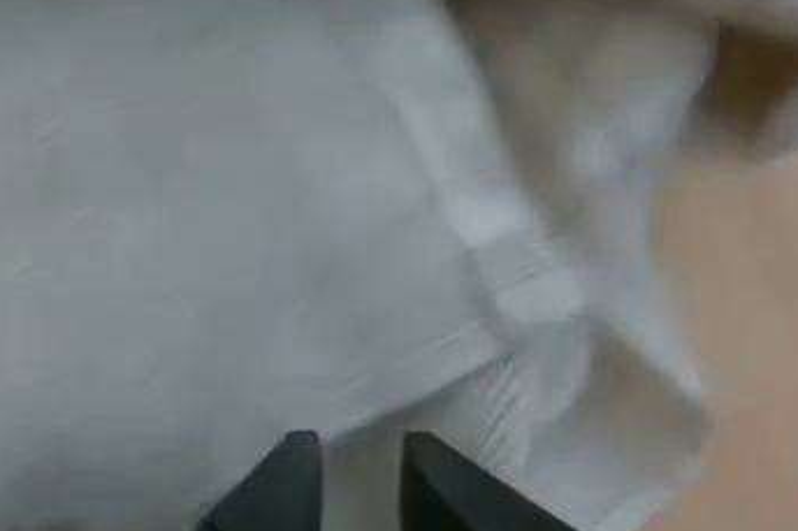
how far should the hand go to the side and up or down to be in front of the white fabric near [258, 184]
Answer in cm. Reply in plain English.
Aligning the claw with the white fabric near [258, 184] in the gripper frame takes 1.7 cm to the left and 3.5 cm up.
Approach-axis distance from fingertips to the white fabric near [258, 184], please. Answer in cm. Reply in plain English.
The forward offset of the white fabric near [258, 184] from the gripper's fingertips along the approach axis is 2.6 cm.
